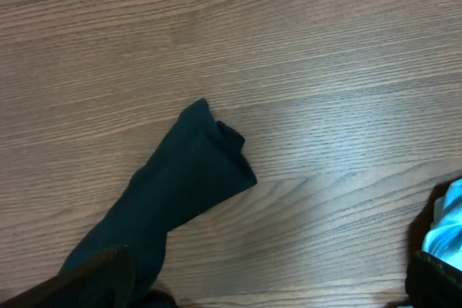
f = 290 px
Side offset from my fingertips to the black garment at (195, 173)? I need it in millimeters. Close to 75 millimeters to the left.
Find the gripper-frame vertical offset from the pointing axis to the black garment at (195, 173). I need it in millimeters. It's 64 millimeters down.
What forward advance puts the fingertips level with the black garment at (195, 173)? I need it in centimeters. 17.8 centimeters.
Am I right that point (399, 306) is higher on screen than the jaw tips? No.
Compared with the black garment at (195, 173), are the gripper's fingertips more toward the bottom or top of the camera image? The gripper's fingertips are nearer the bottom of the camera image than the black garment at (195, 173).
